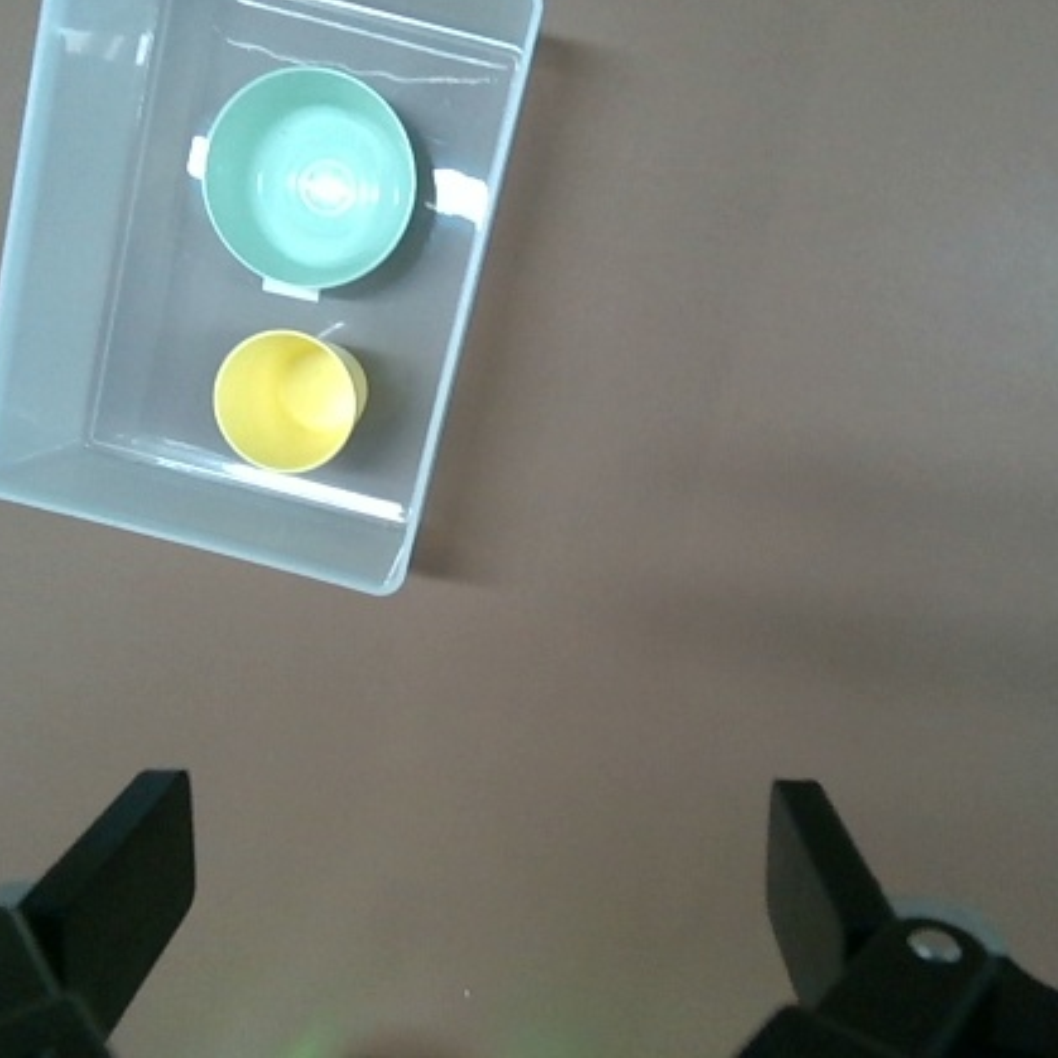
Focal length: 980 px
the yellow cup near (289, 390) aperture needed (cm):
8.3
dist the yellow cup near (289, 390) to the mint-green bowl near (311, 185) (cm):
12.9
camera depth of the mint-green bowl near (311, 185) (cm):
58.8
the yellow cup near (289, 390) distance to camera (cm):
55.9
